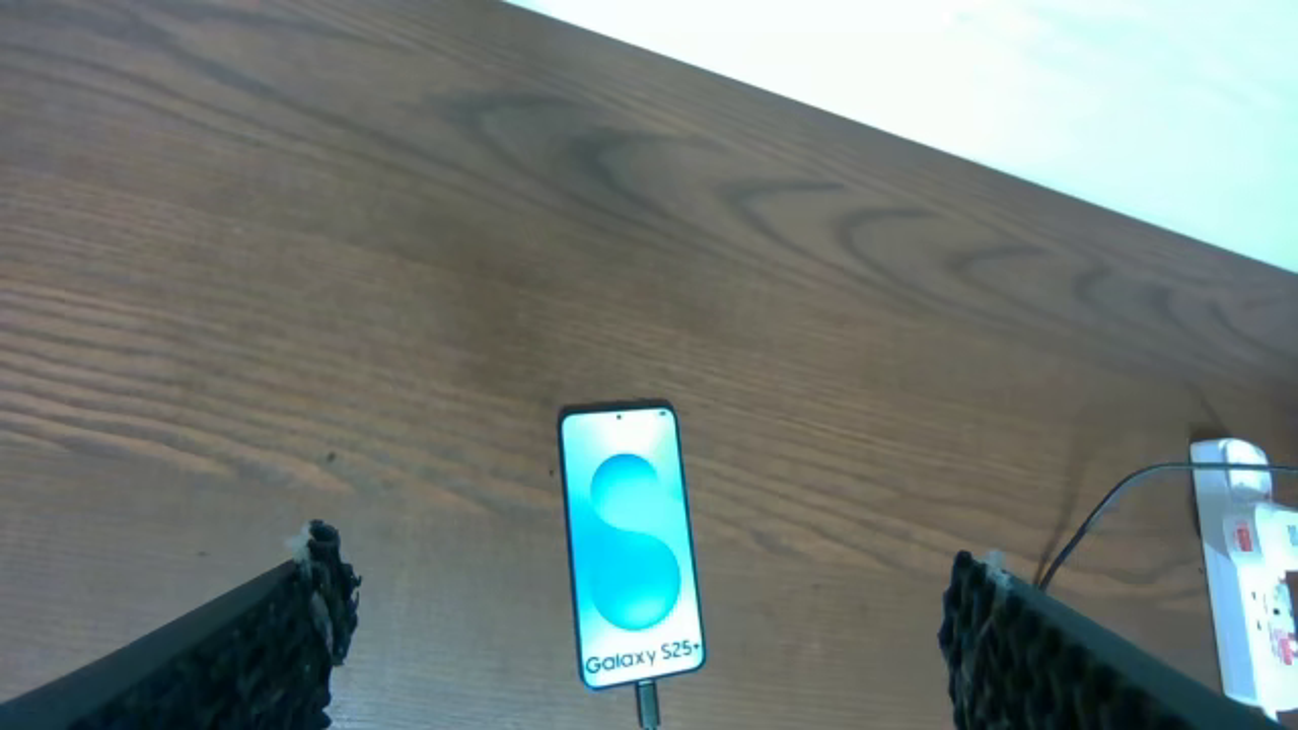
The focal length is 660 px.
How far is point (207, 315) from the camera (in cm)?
36.1
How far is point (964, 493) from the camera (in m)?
0.48
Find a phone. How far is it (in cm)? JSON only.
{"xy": [637, 615], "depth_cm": 38.2}
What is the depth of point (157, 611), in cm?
32.0
